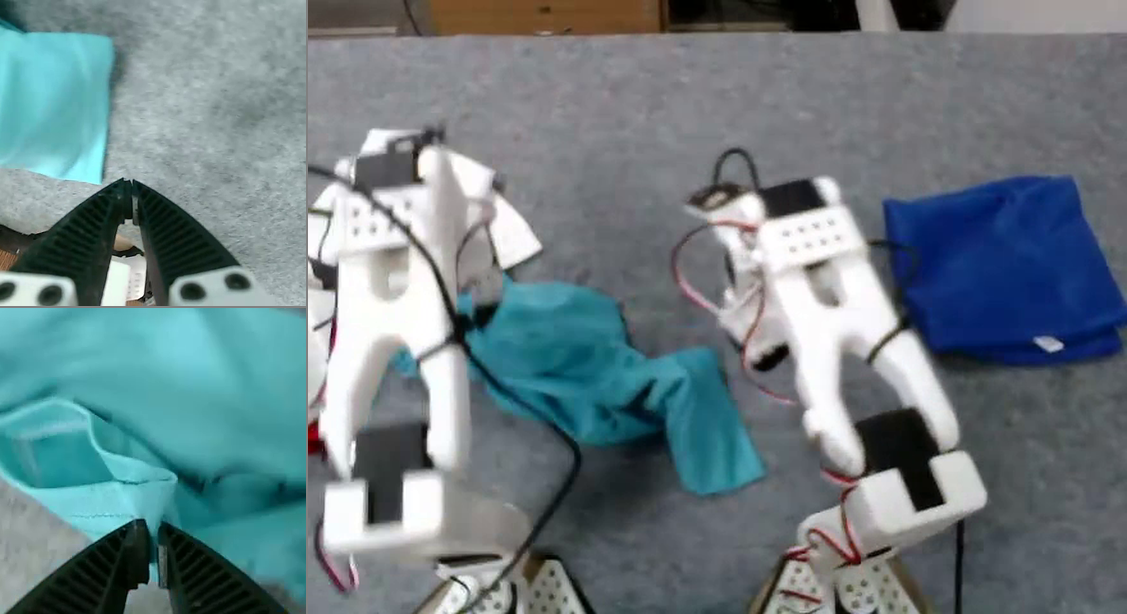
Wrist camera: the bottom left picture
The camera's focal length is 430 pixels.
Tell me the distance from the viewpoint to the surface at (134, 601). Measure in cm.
~26.0 centimeters
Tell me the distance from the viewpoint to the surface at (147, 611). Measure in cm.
~26.3 centimeters
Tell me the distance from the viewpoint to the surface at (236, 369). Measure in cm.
~17.5 centimeters
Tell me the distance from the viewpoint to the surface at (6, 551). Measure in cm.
~24.5 centimeters
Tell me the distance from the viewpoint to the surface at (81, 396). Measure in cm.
~18.1 centimeters
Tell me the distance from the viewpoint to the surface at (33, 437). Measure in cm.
~19.0 centimeters
